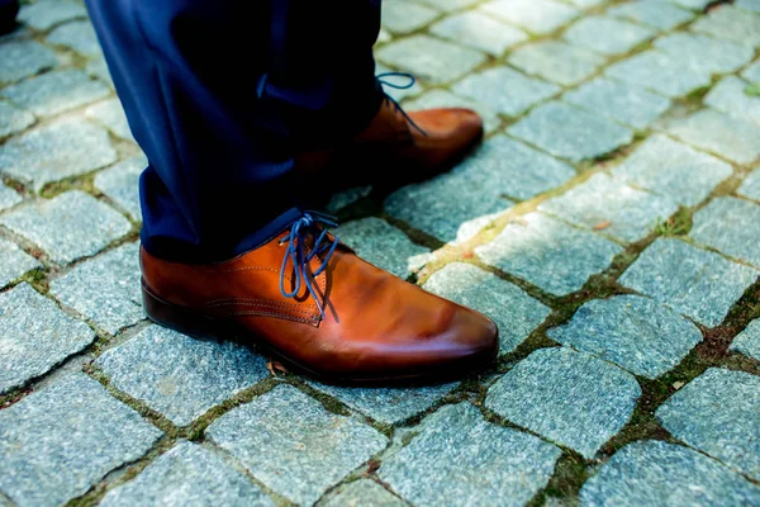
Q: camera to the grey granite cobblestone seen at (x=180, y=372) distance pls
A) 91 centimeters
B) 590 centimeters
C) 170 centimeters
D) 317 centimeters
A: A)
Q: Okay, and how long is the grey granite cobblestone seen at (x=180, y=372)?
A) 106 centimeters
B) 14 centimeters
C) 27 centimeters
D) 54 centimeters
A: B)
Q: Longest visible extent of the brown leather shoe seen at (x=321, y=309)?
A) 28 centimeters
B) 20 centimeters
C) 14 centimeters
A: A)
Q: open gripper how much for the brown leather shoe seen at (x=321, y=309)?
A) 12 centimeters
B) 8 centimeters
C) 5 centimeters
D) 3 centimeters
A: A)
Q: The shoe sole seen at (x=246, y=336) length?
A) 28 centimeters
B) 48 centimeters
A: A)
